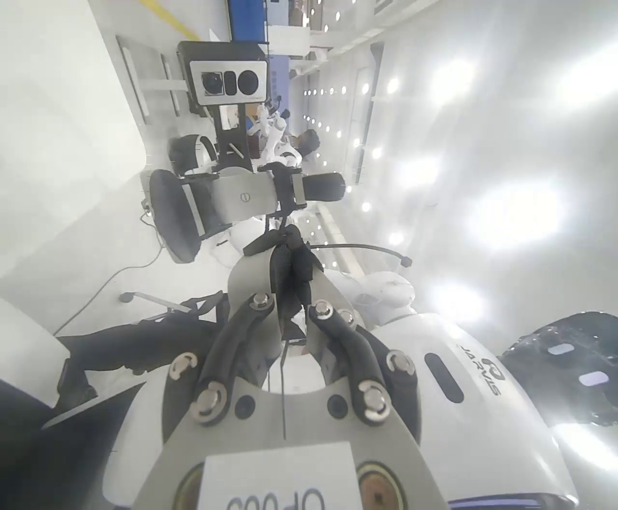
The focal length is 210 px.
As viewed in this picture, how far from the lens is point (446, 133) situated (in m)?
3.666

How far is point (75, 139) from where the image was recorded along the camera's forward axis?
1.060 ft

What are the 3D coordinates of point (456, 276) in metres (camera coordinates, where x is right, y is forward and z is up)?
(2.758, 3.745, -0.395)

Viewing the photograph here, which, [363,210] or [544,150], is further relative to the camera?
[363,210]

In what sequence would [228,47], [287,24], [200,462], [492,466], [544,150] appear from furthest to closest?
1. [287,24]
2. [544,150]
3. [492,466]
4. [228,47]
5. [200,462]

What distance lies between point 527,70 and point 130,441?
4.531 metres

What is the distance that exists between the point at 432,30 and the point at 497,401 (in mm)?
5705

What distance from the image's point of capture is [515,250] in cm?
287.2

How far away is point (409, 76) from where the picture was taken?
13.779 ft

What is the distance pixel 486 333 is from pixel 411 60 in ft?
16.640

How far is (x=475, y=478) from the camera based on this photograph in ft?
0.842

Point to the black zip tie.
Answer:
(358, 246)

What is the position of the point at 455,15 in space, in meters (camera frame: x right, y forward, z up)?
(2.481, 3.385, 3.743)

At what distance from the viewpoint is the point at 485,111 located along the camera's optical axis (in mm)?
3085

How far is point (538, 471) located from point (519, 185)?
3.773 metres

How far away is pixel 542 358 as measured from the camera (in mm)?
404

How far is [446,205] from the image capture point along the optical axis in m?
3.790

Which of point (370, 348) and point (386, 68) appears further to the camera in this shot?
point (386, 68)
